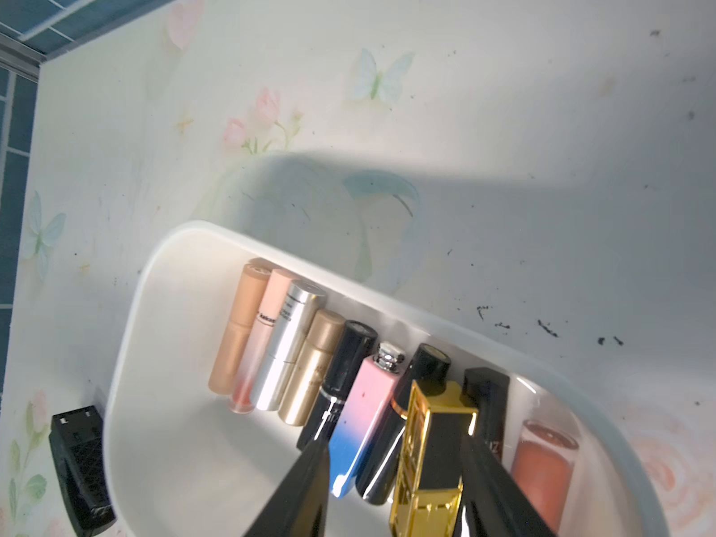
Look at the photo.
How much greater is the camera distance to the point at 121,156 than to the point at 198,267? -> That's about 5.5 inches.
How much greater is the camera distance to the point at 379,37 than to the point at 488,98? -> That's about 1.5 inches.
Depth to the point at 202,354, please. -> It's about 8.7 inches away.
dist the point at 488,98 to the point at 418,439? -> Estimated: 6.3 inches.
